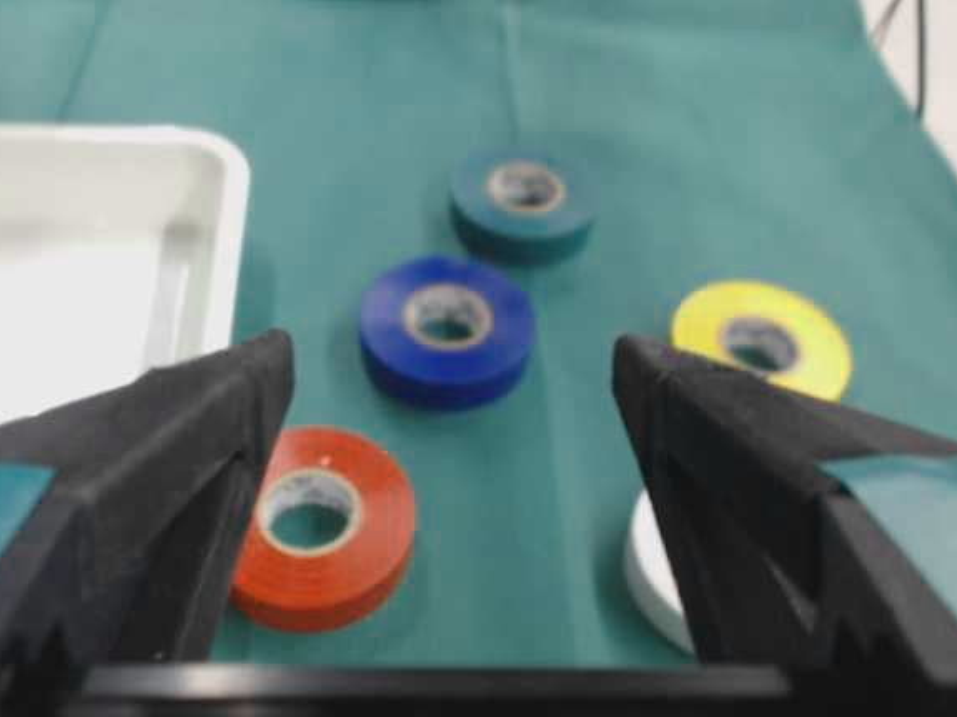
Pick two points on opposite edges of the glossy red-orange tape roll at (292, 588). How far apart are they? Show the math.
Real span: about 7.4 cm
Opposite edges: (302, 631), (362, 436)
Apparent span = sqrt((362 - 302)^2 + (631 - 436)^2) = 204 px
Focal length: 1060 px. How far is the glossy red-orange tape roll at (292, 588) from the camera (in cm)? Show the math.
Distance = focal length * real span / apparent span = 1060 * 7.4 / 204 = 38.5 cm
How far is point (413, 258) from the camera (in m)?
0.498
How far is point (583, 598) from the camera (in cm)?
38.0
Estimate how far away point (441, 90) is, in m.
0.596
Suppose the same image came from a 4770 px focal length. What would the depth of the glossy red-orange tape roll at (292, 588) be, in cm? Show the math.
Distance = focal length * real span / apparent span = 4770 * 7.4 / 204 = 173.0 cm
